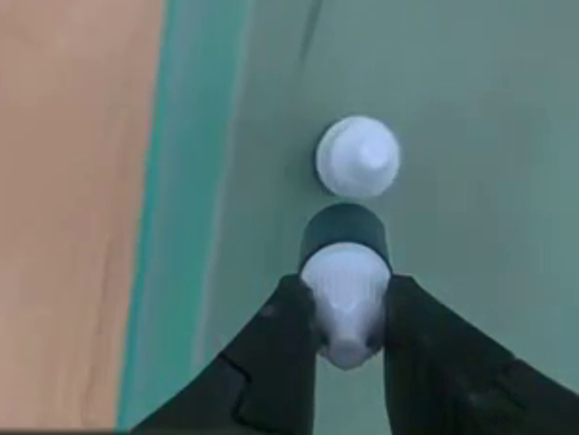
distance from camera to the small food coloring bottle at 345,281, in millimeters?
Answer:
100 mm, roughly.
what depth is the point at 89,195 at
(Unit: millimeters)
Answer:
165 mm, roughly.
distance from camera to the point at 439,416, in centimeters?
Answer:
I'd say 7.4 cm.
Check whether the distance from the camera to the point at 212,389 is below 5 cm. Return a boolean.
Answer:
false
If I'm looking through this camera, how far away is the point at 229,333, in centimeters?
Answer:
Somewhere near 17.0 cm.
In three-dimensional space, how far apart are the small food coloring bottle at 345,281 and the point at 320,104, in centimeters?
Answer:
Just about 7.4 cm.
